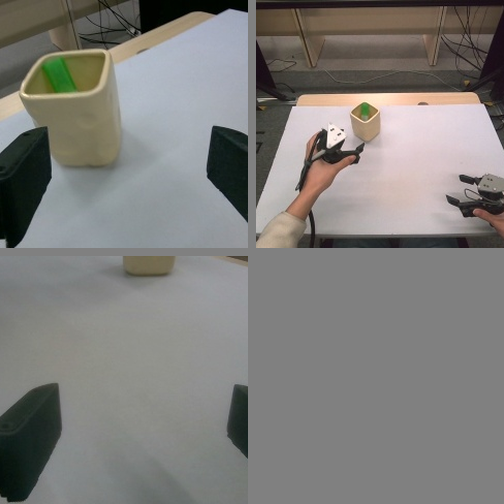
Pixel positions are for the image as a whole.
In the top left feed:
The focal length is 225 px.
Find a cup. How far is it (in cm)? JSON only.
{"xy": [76, 124], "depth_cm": 21.6}
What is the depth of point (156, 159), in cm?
27.8
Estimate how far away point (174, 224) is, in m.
0.222
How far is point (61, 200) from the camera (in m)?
0.251
